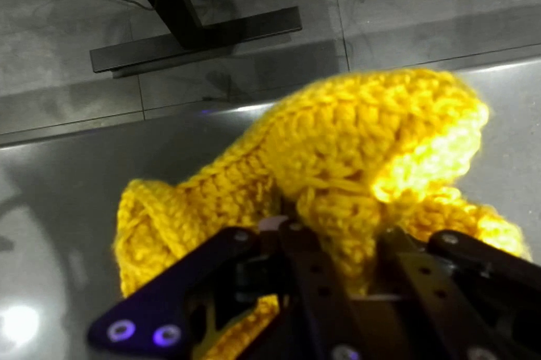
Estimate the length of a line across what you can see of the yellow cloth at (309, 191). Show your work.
Physical size: about 13.5 cm
Endpoints: (117, 231), (471, 158)
Size in the image = sqrt((471 - 117)^2 + (231 - 158)^2) = 361 px
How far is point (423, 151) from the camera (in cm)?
12.6
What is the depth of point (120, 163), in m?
0.189
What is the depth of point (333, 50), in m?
1.052
